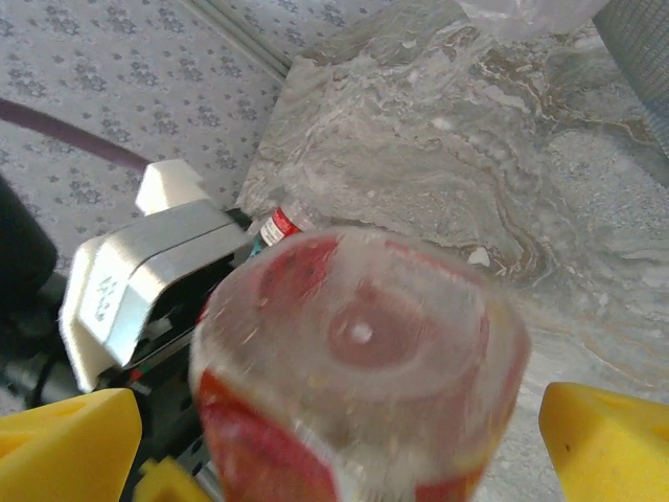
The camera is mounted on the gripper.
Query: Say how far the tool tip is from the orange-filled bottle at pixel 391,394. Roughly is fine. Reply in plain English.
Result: Distance from the fingertips to the orange-filled bottle at pixel 391,394: 1 inch.
